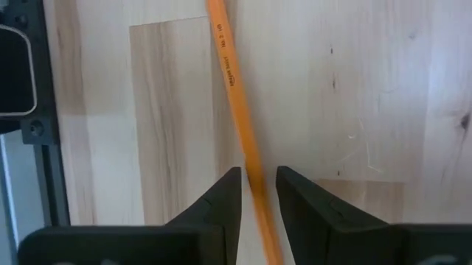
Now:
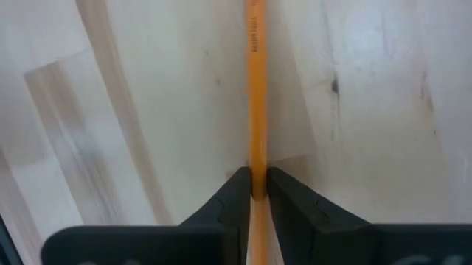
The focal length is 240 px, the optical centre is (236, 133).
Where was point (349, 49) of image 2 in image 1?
out of view
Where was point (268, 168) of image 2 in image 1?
moved
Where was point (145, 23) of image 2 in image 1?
out of view
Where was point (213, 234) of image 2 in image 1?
on the gripper
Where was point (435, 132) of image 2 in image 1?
out of view
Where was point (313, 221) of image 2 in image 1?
on the gripper
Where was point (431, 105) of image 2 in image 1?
out of view
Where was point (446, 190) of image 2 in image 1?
out of view
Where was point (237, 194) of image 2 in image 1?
on the gripper
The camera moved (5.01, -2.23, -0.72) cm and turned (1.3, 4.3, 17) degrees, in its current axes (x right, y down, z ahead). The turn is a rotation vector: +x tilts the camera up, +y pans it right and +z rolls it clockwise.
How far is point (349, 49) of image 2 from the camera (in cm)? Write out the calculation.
Match in image 1: out of view, so can't triangulate
Depth ~ 7.9 cm
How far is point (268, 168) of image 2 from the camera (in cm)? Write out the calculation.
Match in image 1: it moved, so can't triangulate
Depth ~ 8.9 cm
